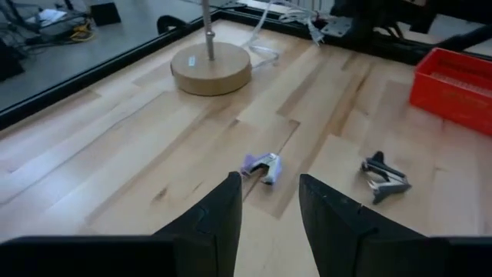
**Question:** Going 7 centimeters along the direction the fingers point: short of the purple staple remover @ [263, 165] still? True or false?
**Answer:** true

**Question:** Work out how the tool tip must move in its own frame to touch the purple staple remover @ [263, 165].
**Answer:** 0.8 centimeters to the right; 7.7 centimeters down; 17.8 centimeters forward

